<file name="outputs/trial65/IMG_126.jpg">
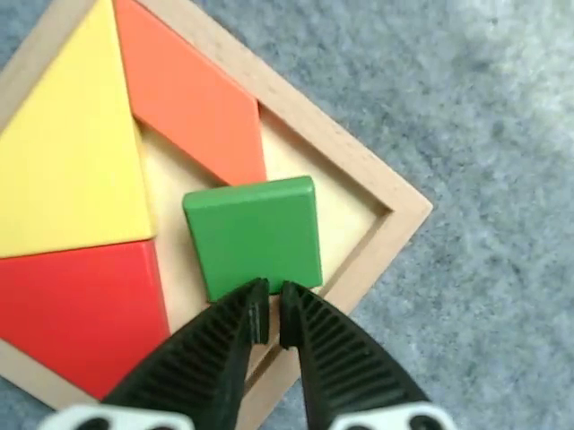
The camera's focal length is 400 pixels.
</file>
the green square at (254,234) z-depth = 11.3 centimetres
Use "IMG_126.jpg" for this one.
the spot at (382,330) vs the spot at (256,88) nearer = The spot at (256,88)
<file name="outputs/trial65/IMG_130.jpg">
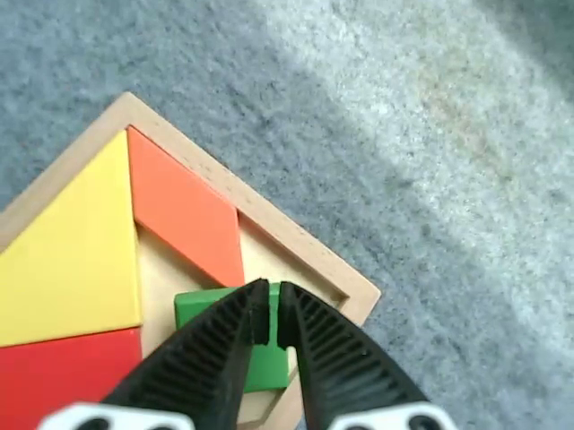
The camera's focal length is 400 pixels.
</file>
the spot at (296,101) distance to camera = 17.1 centimetres
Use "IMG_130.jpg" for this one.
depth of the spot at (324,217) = 16.3 centimetres
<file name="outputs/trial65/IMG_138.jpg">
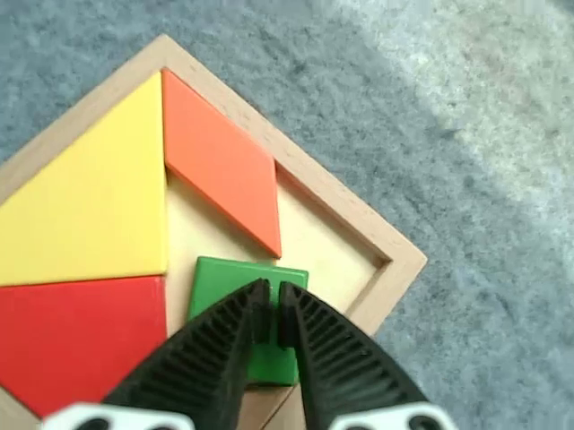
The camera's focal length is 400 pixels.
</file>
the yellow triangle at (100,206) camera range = 12.4 centimetres
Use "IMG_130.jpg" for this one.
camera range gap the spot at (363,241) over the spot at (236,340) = 6.6 centimetres
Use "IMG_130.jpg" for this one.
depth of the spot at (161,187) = 14.4 centimetres
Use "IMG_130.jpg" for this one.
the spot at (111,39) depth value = 16.0 centimetres
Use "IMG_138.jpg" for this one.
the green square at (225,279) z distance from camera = 12.4 centimetres
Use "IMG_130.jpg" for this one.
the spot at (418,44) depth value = 18.8 centimetres
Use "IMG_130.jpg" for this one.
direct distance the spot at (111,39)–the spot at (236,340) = 13.2 centimetres
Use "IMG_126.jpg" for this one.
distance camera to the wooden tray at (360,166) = 12.4 centimetres
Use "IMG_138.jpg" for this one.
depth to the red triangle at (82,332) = 11.6 centimetres
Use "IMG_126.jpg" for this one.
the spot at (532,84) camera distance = 13.3 centimetres
